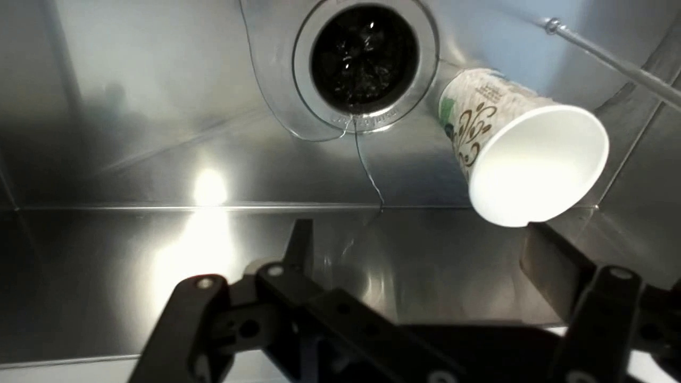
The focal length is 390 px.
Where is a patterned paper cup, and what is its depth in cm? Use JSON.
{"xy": [530, 144], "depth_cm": 24.6}
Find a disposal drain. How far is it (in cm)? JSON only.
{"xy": [365, 51], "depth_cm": 31.9}
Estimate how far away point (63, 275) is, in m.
0.28
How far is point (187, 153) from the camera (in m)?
0.33
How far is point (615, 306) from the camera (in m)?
0.09
